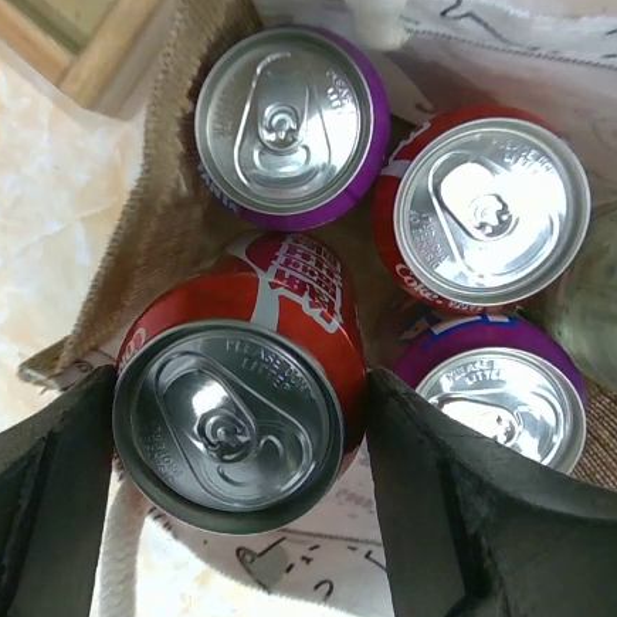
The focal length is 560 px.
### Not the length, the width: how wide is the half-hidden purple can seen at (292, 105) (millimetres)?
roughly 59 millimetres

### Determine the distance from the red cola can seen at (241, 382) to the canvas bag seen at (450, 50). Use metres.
roughly 0.110 metres

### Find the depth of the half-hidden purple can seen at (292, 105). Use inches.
roughly 6.5 inches

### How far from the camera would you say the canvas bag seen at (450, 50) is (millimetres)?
roughly 153 millimetres

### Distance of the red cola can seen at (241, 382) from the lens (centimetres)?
roughly 12.0 centimetres

